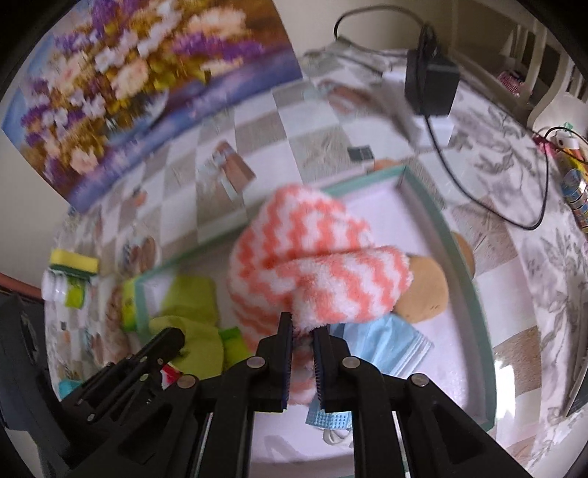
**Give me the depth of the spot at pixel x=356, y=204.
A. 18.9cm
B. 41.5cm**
A

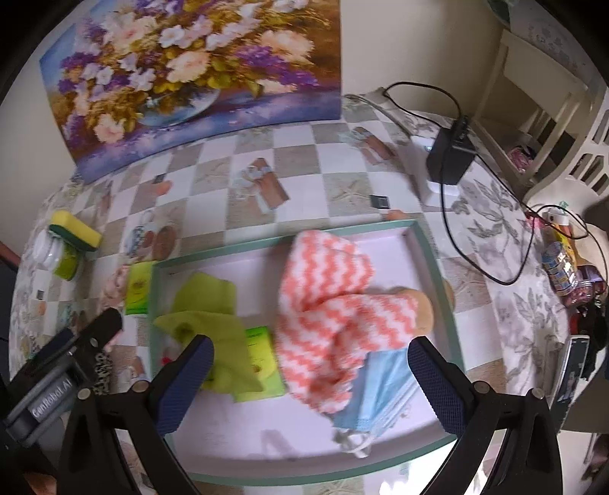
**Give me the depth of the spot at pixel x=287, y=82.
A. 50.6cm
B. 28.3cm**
B

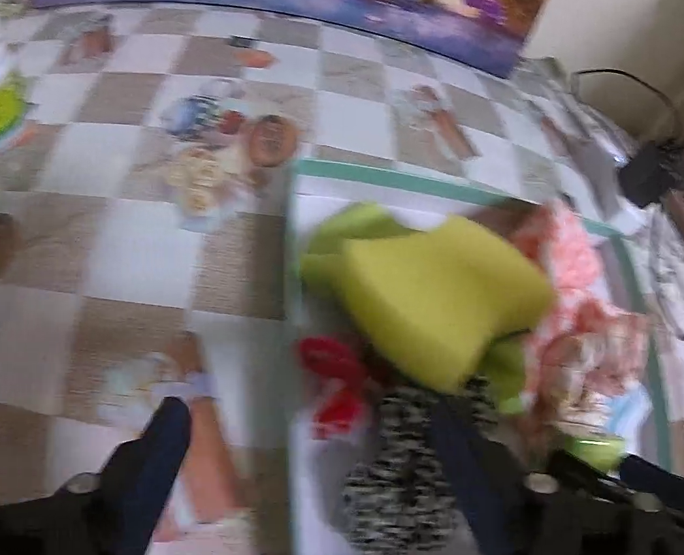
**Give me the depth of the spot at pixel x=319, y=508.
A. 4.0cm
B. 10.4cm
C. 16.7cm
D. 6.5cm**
C

